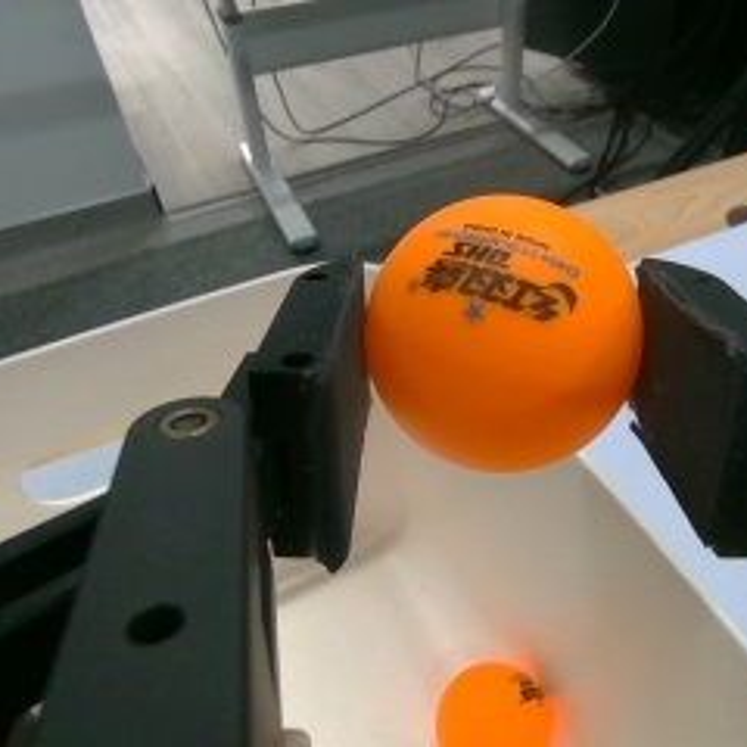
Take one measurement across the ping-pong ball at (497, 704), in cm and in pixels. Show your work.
Real size ~ 3.7 cm
Opposite edges: (440, 704), (549, 704)
Apparent size = 549 - 440 = 109 px
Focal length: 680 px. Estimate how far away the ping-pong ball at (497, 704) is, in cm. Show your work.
Distance from the camera = focal length * real size / apparent size = 680 * 3.7 / 109 = 23.1 cm
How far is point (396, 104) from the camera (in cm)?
210.8
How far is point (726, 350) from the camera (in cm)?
8.2
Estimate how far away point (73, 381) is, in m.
0.19
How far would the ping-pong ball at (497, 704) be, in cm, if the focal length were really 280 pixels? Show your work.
Distance from the camera = focal length * real size / apparent size = 280 * 3.7 / 109 = 9.5 cm
